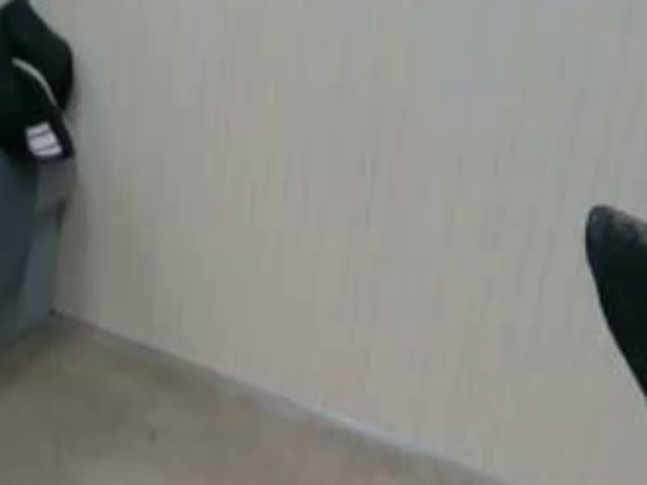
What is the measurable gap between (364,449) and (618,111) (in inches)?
20.36

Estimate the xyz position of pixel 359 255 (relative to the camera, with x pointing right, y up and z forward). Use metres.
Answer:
(0.054, -0.016, 1.187)

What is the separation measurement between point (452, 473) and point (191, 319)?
46.0 cm

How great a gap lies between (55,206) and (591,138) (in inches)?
32.87

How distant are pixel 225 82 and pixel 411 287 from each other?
0.38 meters

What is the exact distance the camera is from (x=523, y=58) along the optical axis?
43.09 inches

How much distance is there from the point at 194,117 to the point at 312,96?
7.80 inches

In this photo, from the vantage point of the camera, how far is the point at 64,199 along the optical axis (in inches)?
49.72

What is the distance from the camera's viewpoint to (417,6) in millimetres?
1112

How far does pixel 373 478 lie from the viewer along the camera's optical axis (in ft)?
3.67

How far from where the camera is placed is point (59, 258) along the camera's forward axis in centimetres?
130.0

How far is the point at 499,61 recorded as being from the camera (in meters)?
1.10

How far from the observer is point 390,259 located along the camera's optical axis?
1.18 metres

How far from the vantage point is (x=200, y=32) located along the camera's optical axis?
1.18 m

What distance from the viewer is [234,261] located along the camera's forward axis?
4.042 feet

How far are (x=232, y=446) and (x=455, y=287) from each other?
1.247 ft

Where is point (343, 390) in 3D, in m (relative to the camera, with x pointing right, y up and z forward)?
(0.029, -0.181, 1.228)

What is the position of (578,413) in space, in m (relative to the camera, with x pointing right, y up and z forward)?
(0.367, -0.188, 1.152)
